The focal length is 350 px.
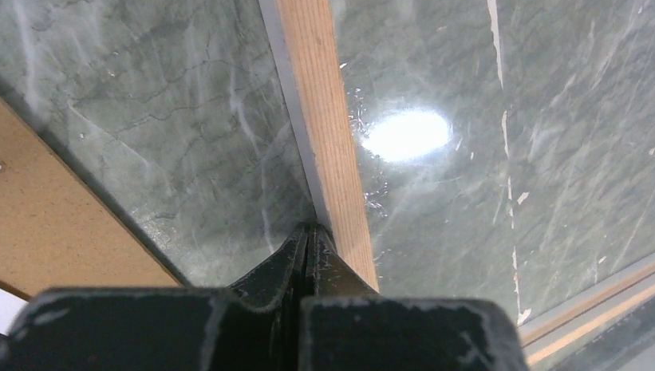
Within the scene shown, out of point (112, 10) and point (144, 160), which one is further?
point (144, 160)

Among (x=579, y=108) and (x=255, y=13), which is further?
(x=579, y=108)

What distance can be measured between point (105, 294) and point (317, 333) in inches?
0.85

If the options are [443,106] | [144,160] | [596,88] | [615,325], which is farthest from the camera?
[615,325]

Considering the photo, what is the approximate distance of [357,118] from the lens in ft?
0.451

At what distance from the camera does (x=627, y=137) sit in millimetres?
214

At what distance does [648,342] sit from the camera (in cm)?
41.3

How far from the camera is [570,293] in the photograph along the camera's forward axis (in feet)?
0.930

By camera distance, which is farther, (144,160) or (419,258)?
(419,258)

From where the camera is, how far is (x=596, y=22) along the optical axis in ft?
0.530

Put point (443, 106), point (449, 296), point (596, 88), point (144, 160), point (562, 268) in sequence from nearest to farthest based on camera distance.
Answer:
point (144, 160), point (443, 106), point (596, 88), point (449, 296), point (562, 268)

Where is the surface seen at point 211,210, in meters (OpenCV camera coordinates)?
(-0.045, 0.009, 0.132)

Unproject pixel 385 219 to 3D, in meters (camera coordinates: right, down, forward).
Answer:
(0.028, 0.017, 0.168)

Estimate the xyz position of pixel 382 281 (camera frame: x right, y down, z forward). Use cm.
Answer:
(3.0, 5.2, 18.8)

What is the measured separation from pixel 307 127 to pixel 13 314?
12.1 cm

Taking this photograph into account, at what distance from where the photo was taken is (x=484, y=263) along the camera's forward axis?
0.217m

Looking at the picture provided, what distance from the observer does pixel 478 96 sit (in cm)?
15.5

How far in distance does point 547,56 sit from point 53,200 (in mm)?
206

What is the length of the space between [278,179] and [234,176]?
0.057 feet

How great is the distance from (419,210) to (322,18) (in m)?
0.103

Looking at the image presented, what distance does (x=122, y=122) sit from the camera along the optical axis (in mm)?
107

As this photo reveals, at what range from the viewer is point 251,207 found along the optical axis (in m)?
0.138

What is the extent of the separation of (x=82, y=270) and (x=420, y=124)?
0.143m
